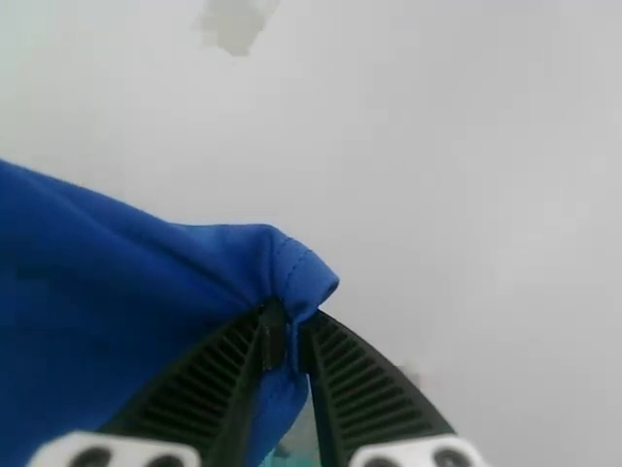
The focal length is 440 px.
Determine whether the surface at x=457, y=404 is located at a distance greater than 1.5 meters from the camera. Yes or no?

no

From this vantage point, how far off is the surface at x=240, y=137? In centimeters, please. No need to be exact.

It's 53 centimeters away.

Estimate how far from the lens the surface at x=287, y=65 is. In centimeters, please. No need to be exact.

Roughly 50 centimeters.

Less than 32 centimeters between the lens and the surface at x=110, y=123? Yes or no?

no

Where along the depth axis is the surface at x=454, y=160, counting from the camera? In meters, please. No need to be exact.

It's about 0.57 meters away.

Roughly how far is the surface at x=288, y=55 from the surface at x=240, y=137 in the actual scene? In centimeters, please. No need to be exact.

Just about 11 centimeters.

